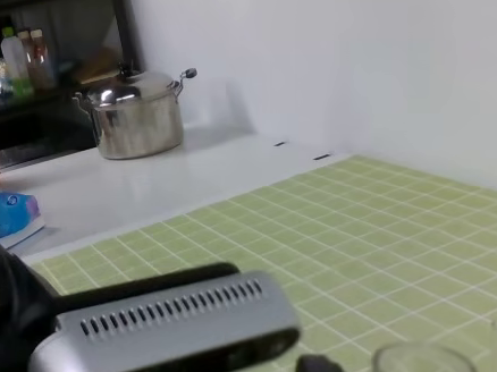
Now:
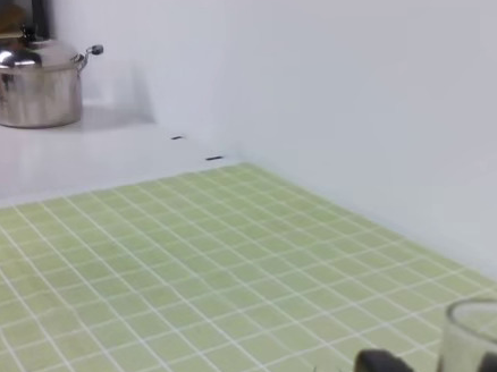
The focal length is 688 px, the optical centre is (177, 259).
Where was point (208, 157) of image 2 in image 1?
[315, 156]
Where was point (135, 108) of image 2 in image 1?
[233, 123]
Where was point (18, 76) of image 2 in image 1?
[121, 111]
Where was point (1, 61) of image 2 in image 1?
[104, 100]
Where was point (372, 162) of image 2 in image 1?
[494, 132]
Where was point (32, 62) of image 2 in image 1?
[132, 96]
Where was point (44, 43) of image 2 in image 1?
[140, 76]
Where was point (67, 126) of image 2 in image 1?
[171, 150]
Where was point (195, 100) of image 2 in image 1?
[294, 104]
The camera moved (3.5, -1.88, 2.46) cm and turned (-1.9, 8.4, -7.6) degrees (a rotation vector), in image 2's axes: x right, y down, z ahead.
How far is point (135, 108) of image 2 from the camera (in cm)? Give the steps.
Same point in image 1: (233, 123)
Lens distortion: small
With the camera's turn undone = (233, 123) rotated by (1.9, -8.4, 7.6) degrees = (151, 102)
Parallax in x = 151 - 135 = 16 px
Pixels from centre = 151 - 177 = -26 px
Depth = (focal length * move right - pixels from centre * move ahead) / parallax = (688 * 3.5 - (-26) * 2.46) / 16 = (2408 - (-63.96)) / 16 = 2471.96 / 16 = 154.5 cm
